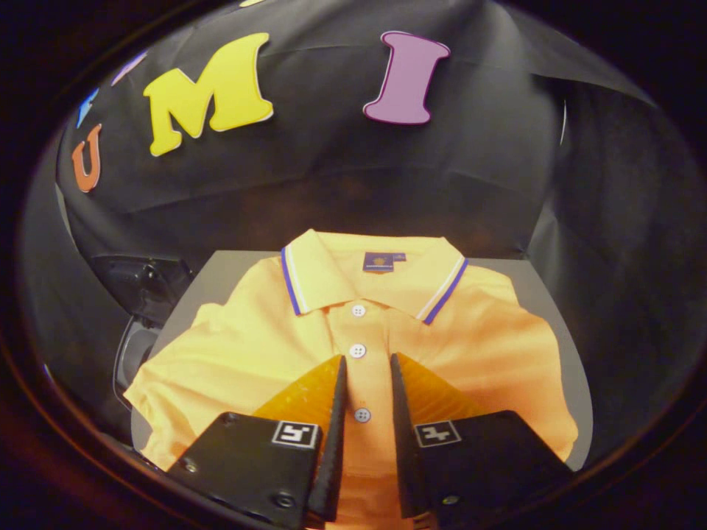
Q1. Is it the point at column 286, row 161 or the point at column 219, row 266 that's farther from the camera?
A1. The point at column 286, row 161

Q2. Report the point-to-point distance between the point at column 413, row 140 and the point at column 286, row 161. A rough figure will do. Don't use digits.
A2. Eleven inches

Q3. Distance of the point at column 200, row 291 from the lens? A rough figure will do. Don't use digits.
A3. Nine inches

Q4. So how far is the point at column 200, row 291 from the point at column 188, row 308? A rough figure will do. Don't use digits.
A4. One inch

